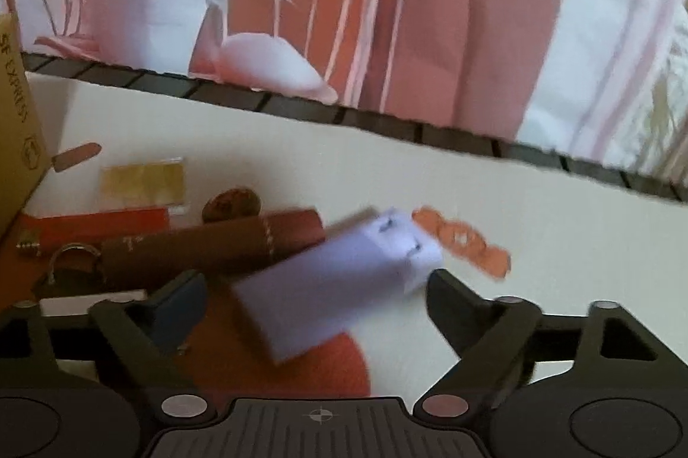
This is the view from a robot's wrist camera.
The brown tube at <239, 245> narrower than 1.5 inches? Yes
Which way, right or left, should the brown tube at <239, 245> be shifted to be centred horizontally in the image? right
